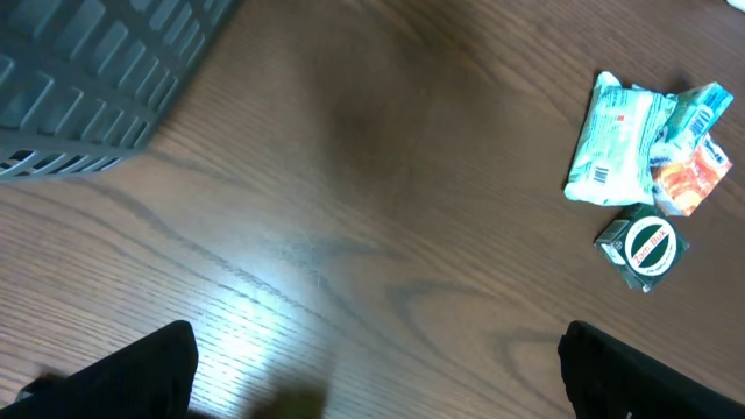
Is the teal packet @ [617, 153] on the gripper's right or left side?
For the teal packet @ [617, 153], it's right.
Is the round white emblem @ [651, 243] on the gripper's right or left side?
For the round white emblem @ [651, 243], it's right.
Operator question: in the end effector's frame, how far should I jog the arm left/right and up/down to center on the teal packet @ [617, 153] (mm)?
It's 220mm right and 31mm down.
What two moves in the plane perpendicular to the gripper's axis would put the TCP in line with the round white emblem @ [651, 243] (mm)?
Shift 261mm right and 112mm down.
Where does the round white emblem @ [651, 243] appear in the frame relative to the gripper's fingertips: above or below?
The round white emblem @ [651, 243] appears above the gripper's fingertips in the frame.
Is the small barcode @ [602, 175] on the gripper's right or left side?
For the small barcode @ [602, 175], it's right.
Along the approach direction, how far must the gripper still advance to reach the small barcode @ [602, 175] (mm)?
Still 252mm.
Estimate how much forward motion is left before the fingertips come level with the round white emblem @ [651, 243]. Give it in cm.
23.4cm along the approach axis.
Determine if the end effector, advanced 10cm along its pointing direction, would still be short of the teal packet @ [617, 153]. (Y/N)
Y
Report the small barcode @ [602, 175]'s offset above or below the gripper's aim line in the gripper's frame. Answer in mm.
Move the gripper 50mm down.
